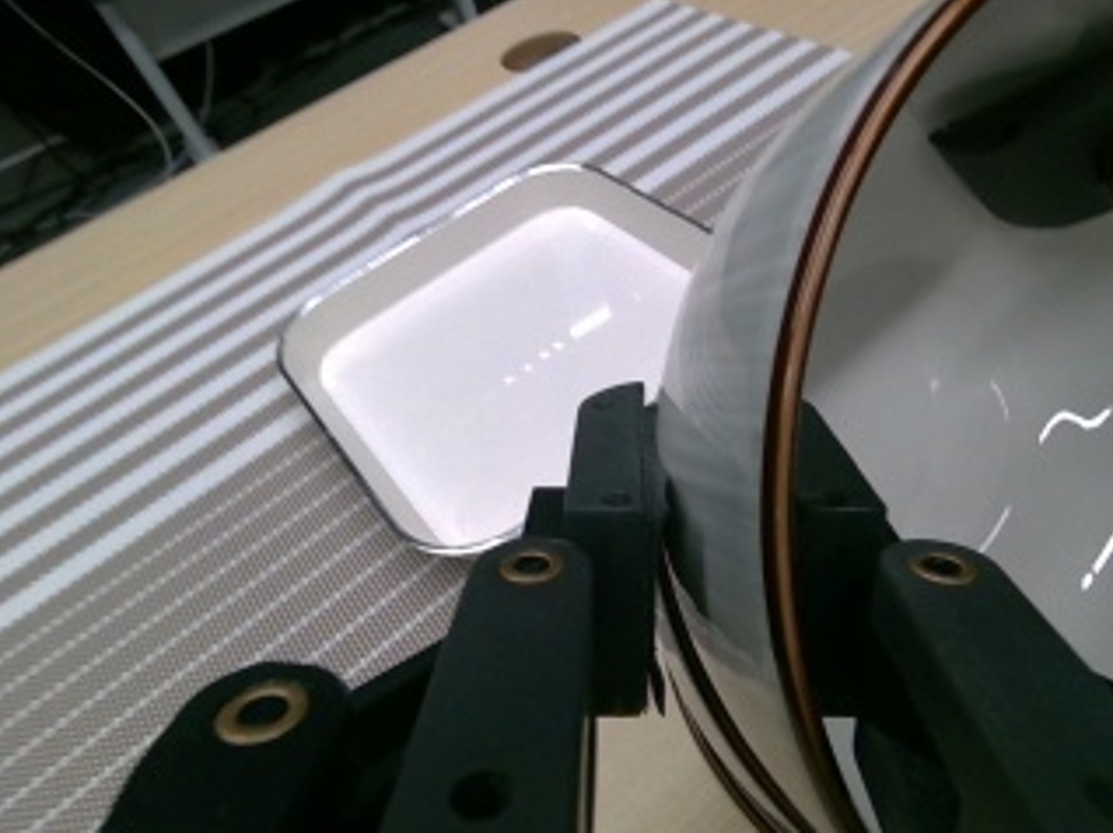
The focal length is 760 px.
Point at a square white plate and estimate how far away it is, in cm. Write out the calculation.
Location: (449, 355)
Endpoints: (351, 461), (683, 221)
Size in pixels = √((683 − 351)² + (461 − 221)²) = 410 px
Physical size ≈ 15.0 cm
Depth = focal length × physical size ÷ size in pixels = 760 × 15.0 ÷ 410 = 27.8 cm
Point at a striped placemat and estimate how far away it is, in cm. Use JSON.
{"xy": [166, 547], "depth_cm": 25.9}
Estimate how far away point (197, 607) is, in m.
0.241
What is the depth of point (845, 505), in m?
0.072
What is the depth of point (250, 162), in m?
0.433
